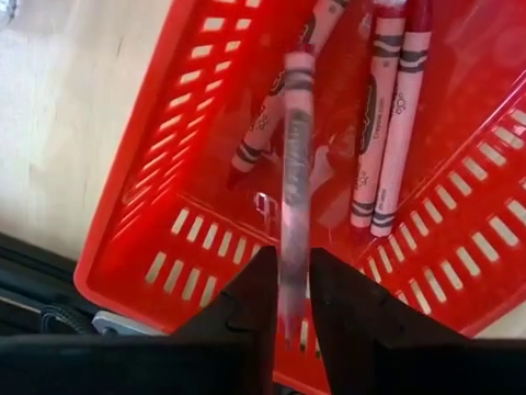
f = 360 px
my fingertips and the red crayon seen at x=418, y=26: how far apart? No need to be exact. 8 centimeters
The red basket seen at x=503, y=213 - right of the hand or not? yes
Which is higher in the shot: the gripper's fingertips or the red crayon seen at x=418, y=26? the red crayon seen at x=418, y=26
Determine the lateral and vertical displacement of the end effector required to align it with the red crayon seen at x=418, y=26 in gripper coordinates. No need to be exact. right 4 centimeters, up 7 centimeters
